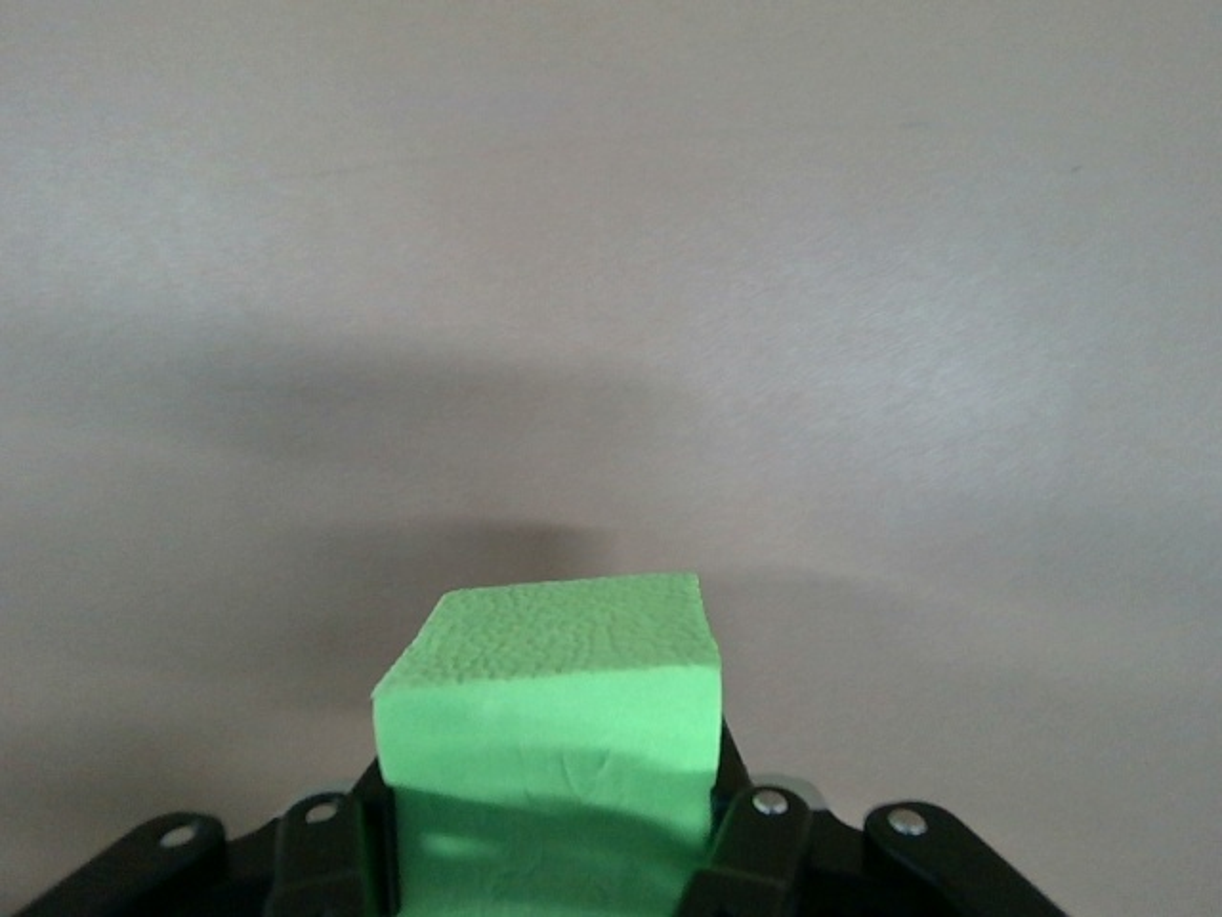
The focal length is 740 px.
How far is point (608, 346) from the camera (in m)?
0.227
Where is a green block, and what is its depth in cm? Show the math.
Pixel: (548, 711)
Endpoints: (377, 746), (718, 746)
Size in pixels = 718 − 377 = 341 px
True size ≈ 5.4 cm
Depth = focal length × true size ÷ size in pixels = 740 × 5.4 ÷ 341 = 11.7 cm
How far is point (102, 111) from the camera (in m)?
0.221
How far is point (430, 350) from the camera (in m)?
0.228
